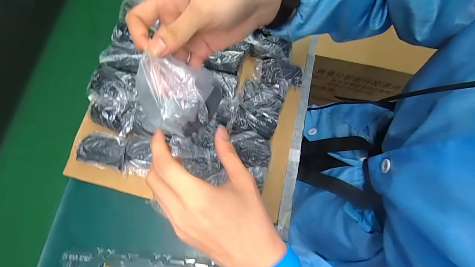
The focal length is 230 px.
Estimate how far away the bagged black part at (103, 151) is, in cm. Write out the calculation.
Edges: (76, 151), (124, 151)
True size ≈ 7.5 cm
Size in the image = 124 − 76 = 48 px
Depth = focal length × true size ÷ size in the image = 230 × 7.5 ÷ 48 = 35.9 cm
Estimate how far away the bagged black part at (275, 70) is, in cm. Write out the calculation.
Edges: (255, 70), (302, 74)
True size ≈ 8.1 cm
Size in the image = √((302 − 255)² + (74 − 70)²) = 47 px
Depth = focal length × true size ÷ size in the image = 230 × 8.1 ÷ 47 = 39.6 cm
